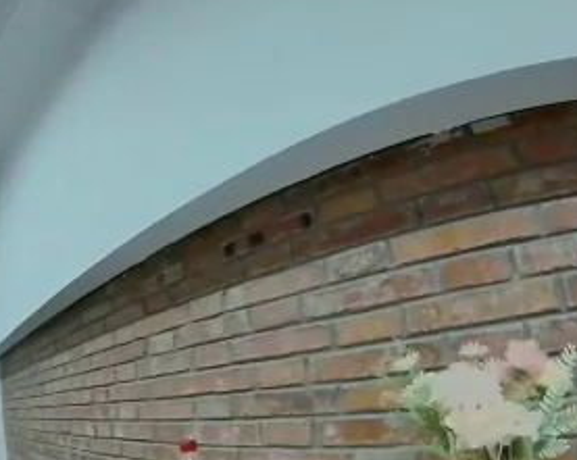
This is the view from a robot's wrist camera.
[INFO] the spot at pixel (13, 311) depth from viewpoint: 112.4 cm
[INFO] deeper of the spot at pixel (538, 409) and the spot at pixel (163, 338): The spot at pixel (163, 338)
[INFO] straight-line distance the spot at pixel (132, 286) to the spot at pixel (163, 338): 22.6 cm
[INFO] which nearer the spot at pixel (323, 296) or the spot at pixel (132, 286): The spot at pixel (323, 296)
